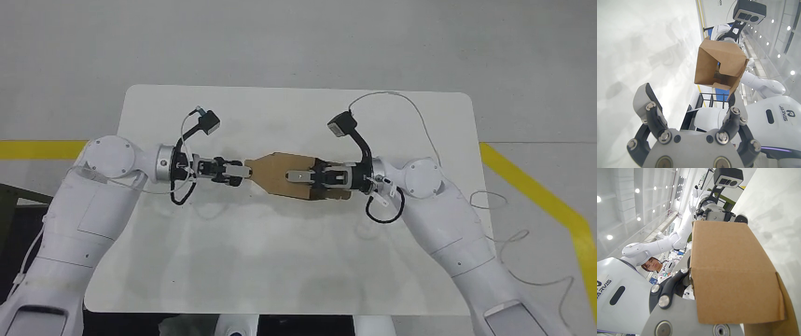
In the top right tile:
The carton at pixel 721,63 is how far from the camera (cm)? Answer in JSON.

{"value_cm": 12.6}

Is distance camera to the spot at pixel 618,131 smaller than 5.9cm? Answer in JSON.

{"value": false}

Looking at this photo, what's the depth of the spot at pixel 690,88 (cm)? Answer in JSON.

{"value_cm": 47.2}

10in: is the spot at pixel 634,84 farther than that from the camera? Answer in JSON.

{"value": false}

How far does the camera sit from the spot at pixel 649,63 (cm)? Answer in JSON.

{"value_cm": 20.0}

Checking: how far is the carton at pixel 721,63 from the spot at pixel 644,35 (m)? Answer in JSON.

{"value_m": 0.198}

